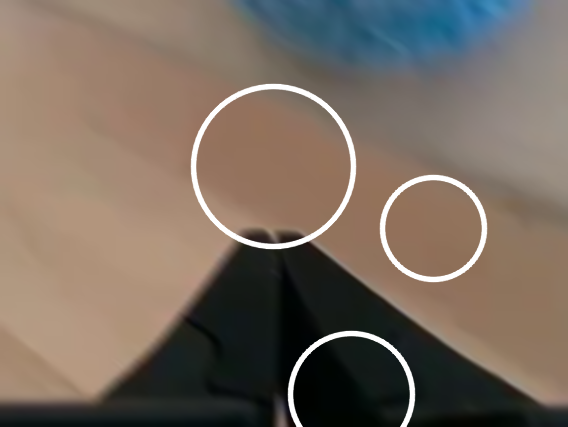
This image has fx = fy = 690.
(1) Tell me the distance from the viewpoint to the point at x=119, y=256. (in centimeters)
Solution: 29 centimeters
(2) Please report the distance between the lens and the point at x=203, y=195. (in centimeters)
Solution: 28 centimeters
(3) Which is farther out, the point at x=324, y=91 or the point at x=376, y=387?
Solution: The point at x=324, y=91
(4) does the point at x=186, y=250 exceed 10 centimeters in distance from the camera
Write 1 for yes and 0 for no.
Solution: 1
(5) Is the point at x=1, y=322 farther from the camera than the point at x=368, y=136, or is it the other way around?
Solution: The point at x=1, y=322
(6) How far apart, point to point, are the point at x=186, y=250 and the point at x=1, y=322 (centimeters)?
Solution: 9 centimeters
